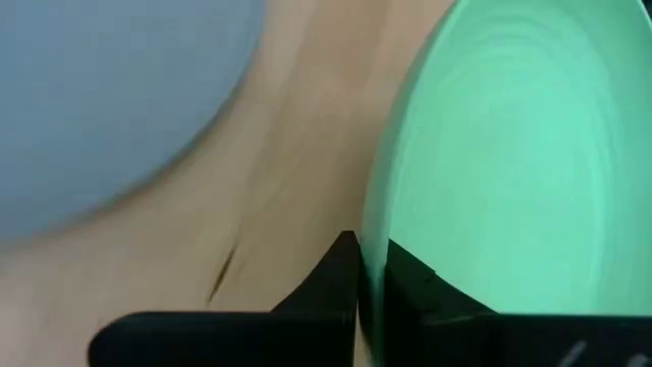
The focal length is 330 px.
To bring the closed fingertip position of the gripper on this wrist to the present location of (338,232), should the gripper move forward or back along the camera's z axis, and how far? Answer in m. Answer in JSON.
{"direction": "forward", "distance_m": 0.069}

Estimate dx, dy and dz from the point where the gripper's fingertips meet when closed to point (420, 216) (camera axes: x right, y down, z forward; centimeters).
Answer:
(2.3, -0.8, 1.1)

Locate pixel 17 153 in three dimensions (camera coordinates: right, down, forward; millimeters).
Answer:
(-107, -12, 112)

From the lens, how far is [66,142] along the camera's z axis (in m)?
0.119

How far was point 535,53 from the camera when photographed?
140mm

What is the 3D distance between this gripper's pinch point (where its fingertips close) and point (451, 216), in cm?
4.3

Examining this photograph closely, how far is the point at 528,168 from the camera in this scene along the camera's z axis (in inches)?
5.86

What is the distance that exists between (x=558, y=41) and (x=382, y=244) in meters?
0.132

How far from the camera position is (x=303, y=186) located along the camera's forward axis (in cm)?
17.2

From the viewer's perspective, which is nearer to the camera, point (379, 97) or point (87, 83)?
point (87, 83)

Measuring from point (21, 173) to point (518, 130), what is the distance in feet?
0.626

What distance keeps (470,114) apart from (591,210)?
0.339 ft

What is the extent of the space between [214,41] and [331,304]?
0.137 m

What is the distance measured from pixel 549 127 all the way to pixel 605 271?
9.0 cm

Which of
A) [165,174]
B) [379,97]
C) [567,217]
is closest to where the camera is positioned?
[165,174]

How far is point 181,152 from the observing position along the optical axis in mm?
136

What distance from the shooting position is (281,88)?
17.1cm

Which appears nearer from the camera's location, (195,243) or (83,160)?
(83,160)

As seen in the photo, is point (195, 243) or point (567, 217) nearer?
point (195, 243)

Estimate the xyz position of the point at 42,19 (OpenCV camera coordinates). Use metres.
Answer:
(-0.107, -0.062, 0.122)

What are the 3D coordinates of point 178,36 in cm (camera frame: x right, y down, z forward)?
(-6.6, -6.6, 14.4)

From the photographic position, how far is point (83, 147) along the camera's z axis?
4.75 inches

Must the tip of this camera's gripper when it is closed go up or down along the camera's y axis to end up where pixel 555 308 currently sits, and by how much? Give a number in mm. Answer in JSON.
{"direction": "down", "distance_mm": 42}

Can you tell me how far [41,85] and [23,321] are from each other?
0.276 ft

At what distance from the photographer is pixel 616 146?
0.173 meters

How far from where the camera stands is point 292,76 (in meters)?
0.176

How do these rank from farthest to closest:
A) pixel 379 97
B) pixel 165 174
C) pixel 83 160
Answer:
pixel 379 97
pixel 165 174
pixel 83 160
